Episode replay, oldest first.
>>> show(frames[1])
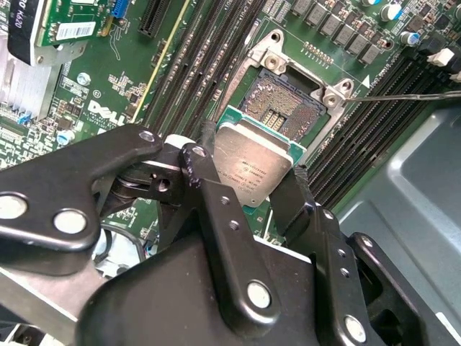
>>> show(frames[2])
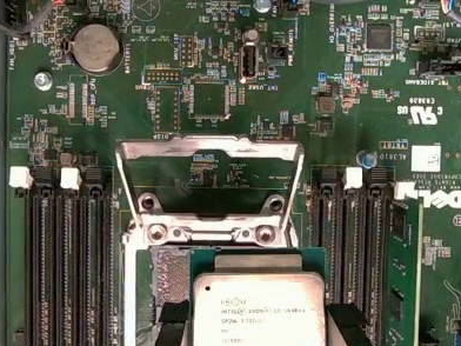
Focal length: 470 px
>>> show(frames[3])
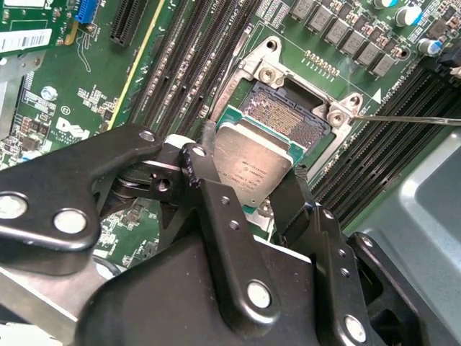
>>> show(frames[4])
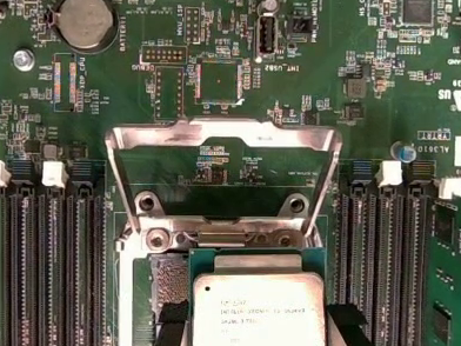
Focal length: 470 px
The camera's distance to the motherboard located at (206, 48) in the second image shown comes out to 199mm.
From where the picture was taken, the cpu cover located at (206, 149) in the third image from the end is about 201mm away.
